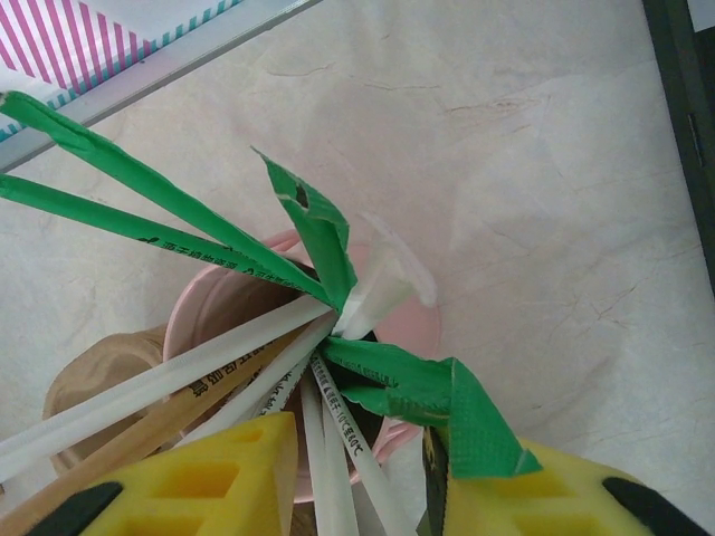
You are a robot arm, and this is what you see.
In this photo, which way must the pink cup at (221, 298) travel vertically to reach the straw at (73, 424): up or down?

down

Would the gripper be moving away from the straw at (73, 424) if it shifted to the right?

yes

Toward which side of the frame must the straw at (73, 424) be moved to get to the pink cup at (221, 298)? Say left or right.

right

